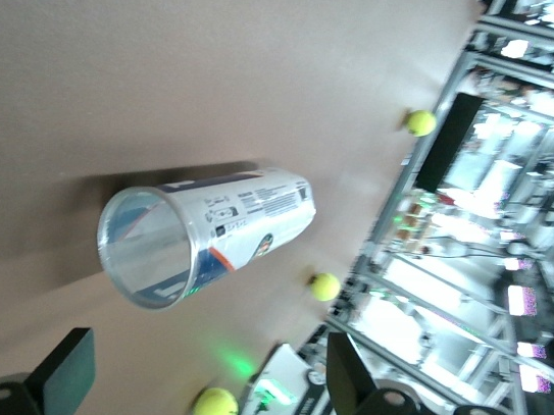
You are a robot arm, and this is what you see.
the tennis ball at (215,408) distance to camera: 59 cm
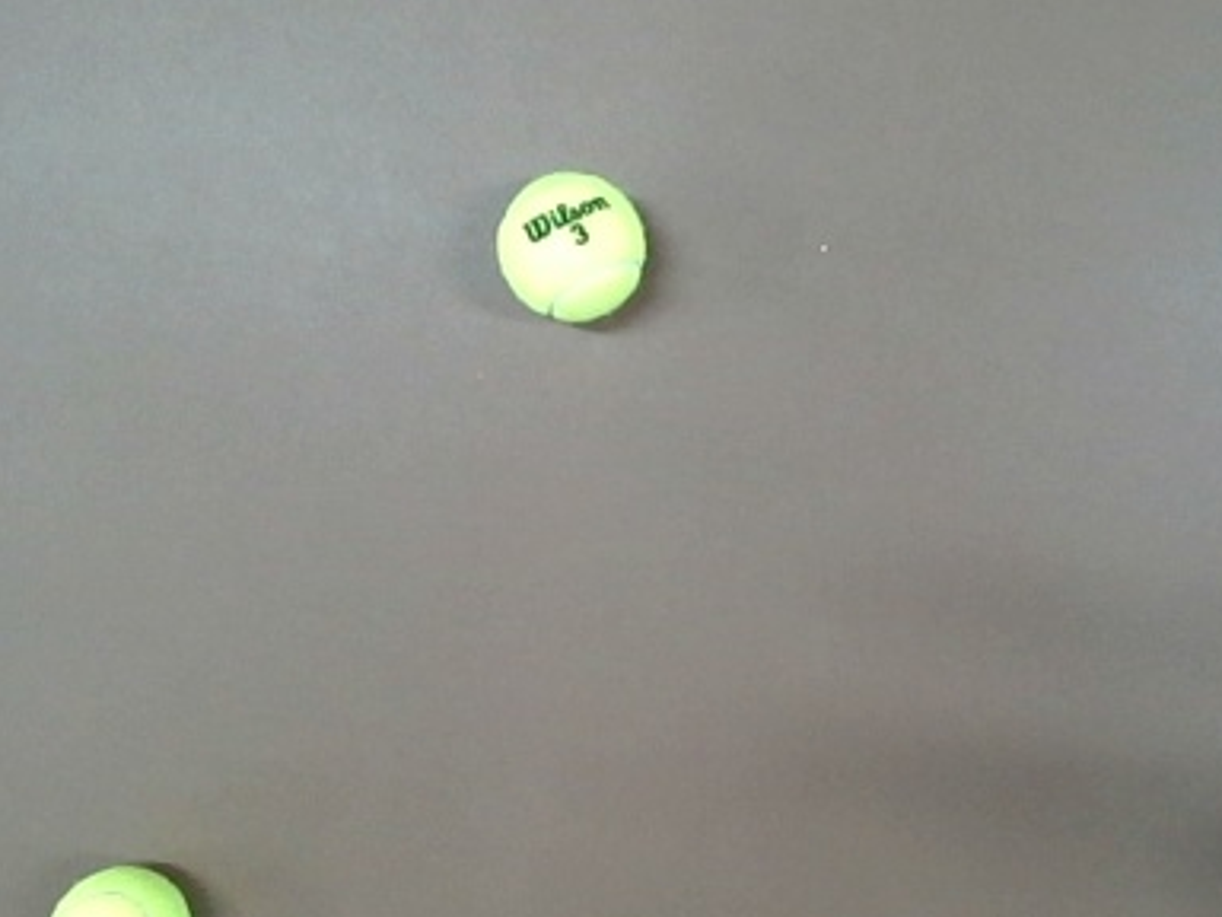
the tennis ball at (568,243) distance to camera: 56 cm
